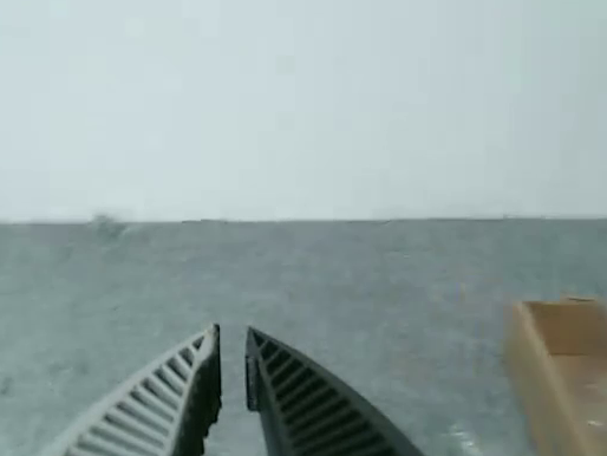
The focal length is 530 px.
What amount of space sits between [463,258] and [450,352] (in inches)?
4.08

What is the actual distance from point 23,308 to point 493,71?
0.424 meters

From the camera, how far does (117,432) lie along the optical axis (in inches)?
3.40

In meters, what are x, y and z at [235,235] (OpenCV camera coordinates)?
(-0.062, 0.007, 0.484)

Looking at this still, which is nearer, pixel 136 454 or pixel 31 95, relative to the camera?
pixel 136 454

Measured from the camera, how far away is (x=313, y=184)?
0.526 m

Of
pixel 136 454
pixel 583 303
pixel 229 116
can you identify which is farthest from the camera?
pixel 229 116

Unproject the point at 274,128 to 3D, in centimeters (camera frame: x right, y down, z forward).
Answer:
(-2.7, -9.2, 49.2)

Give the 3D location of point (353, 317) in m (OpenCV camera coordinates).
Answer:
(0.038, 0.068, 0.409)

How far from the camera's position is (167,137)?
1.641ft

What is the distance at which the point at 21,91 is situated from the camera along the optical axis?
47.3cm

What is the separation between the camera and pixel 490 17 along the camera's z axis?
16.70 inches

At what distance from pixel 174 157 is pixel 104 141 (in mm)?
67

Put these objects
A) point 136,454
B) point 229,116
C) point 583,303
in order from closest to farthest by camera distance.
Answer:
point 136,454, point 583,303, point 229,116

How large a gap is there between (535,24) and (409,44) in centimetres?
9.4

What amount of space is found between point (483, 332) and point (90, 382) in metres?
0.282

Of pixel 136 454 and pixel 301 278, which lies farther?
pixel 301 278

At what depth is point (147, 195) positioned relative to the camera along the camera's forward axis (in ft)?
1.766

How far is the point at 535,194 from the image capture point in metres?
0.526

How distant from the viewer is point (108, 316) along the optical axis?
1.327 ft

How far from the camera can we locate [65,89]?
47.1 centimetres

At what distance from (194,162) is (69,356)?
0.220 metres
